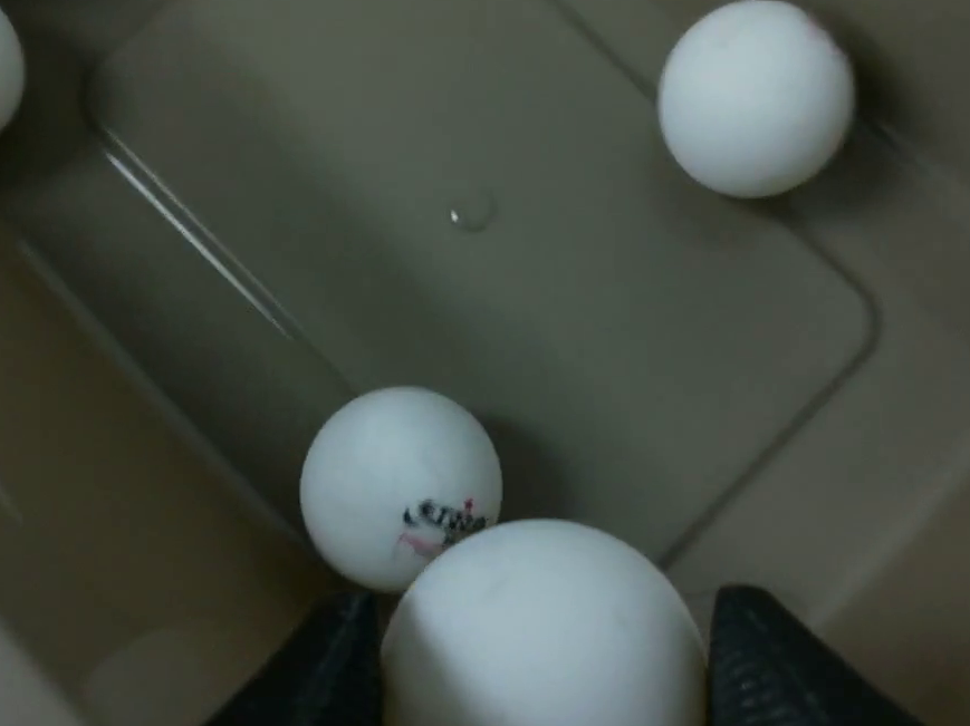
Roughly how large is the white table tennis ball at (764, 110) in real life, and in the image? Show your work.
Real span ≈ 3.9 cm
Endpoints: (686, 32), (822, 167)
Span in the image = sqrt((822 - 686)^2 + (167 - 32)^2) = 192 px
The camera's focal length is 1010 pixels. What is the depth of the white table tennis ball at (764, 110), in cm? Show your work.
Distance = focal length * real span / span in the image = 1010 * 3.9 / 192 = 20.5 cm
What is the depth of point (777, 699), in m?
0.091
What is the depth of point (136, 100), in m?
0.233
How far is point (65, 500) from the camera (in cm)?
16.3
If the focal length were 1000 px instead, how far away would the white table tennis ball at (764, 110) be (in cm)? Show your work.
Distance = focal length * real span / span in the image = 1000 * 3.9 / 192 = 20.3 cm
